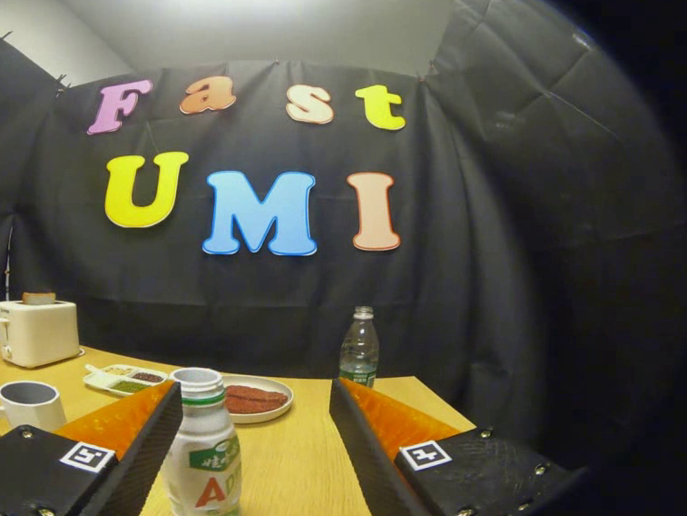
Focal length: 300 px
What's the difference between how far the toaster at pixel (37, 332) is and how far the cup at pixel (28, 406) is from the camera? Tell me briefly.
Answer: Approximately 23.7cm.
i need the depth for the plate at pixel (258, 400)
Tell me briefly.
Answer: Around 45.6cm.
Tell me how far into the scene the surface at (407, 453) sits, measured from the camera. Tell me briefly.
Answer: 7.5cm from the camera.
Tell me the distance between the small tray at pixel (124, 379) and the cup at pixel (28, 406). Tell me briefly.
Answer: Roughly 34.5cm in a straight line.
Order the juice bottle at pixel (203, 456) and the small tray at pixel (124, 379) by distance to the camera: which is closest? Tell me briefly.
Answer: I'd say the juice bottle.
